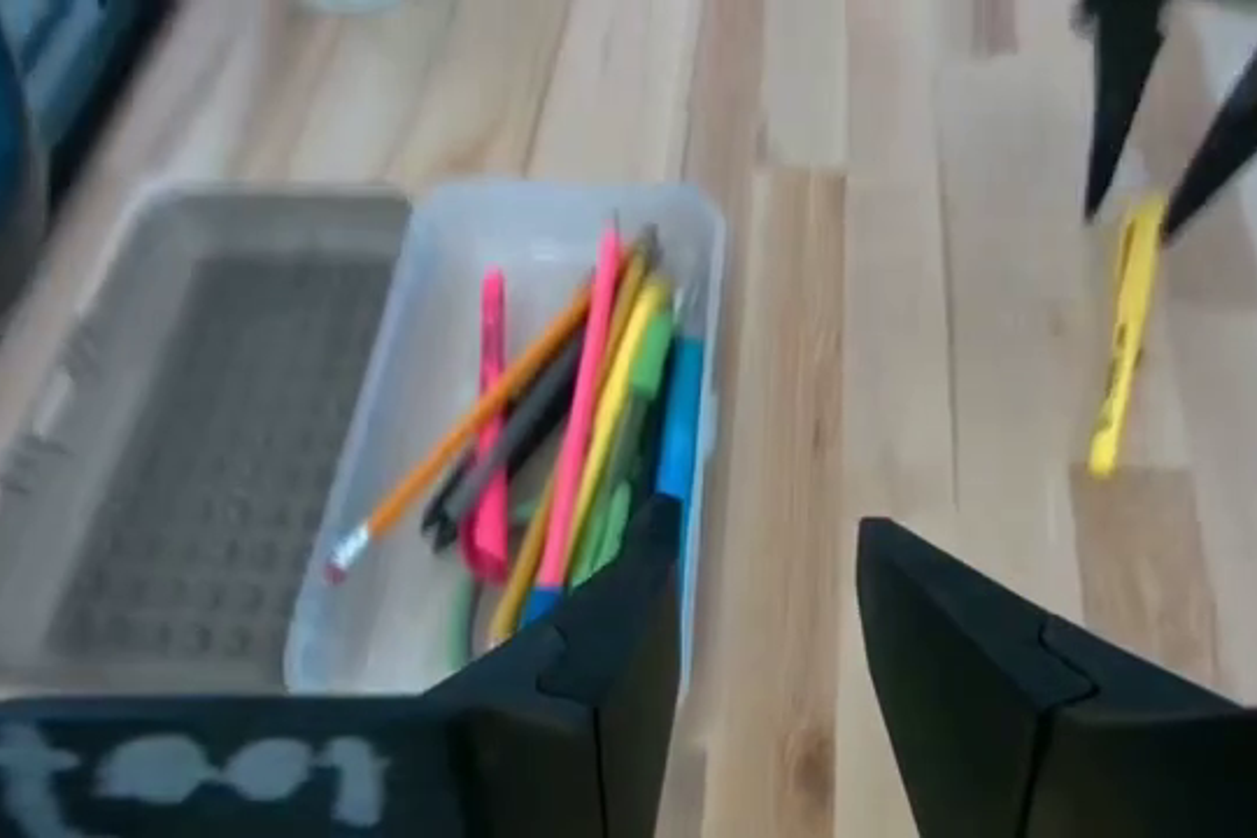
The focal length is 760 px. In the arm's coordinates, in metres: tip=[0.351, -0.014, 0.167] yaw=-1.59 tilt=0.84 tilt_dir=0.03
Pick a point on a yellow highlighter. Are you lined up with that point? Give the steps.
Yellow highlighter: at (1139, 245)
Spot straight below the gripper: (766, 718)
Offset right in the image ≈ 0.169 m
Offset up in the image ≈ 0.190 m
Image right, in the arm's axes = (cos(yaw), sin(yaw)) = (cos(-1.59), sin(-1.59)) = (-0.019, -1.000)
Image up, in the arm's axes = (-sin(yaw), cos(yaw)) = (1.000, -0.019)
Move = offset right × image right + offset up × image up = 0.169 × (-0.019, -1.000) + 0.190 × (1.000, -0.019) = (0.187, -0.173) m
New position = tip + move = (0.351, -0.014) + (0.187, -0.173) = (0.538, -0.187) m
Length of the move = √(0.187² + (-0.173)²) = 0.255 m
Lined up (within 0.02 m)? 0.255 ≥ 0.02, so no
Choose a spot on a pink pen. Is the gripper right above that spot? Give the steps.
Pink pen: at (483, 527)
Spot straight below the gripper: (766, 718)
Offset right in the image ≈ -0.100 m
Offset up in the image ≈ 0.061 m
Image right, in the arm's axes = (cos(yaw), sin(yaw)) = (cos(-1.59), sin(-1.59)) = (-0.019, -1.000)
Image up, in the arm's axes = (-sin(yaw), cos(yaw)) = (1.000, -0.019)
Move = offset right × image right + offset up × image up = -0.100 × (-0.019, -1.000) + 0.061 × (1.000, -0.019) = (0.063, 0.099) m
New position = tip + move = (0.351, -0.014) + (0.063, 0.099) = (0.414, 0.085) m
Length of the move = √(0.063² + 0.099²) = 0.117 m
Lined up (within 0.02 m)? 0.117 ≥ 0.02, so no
